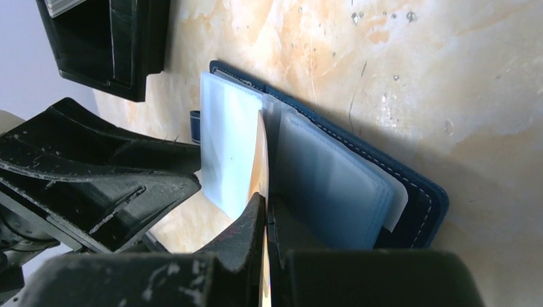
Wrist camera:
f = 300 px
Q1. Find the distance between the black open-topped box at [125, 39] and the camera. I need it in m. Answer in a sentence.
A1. Relative to the camera, the black open-topped box at [125, 39] sits at a depth of 0.217 m.

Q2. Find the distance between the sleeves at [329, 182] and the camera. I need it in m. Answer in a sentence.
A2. Relative to the camera, the sleeves at [329, 182] sits at a depth of 0.124 m.

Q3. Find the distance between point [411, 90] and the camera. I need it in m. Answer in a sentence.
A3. Relative to the camera, point [411, 90] sits at a depth of 0.093 m.

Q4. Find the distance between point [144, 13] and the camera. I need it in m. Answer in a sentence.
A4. Relative to the camera, point [144, 13] sits at a depth of 0.204 m.

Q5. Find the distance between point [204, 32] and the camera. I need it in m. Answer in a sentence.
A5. Relative to the camera, point [204, 32] sits at a depth of 0.196 m.

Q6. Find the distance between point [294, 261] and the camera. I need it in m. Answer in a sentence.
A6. Relative to the camera, point [294, 261] sits at a depth of 0.033 m.

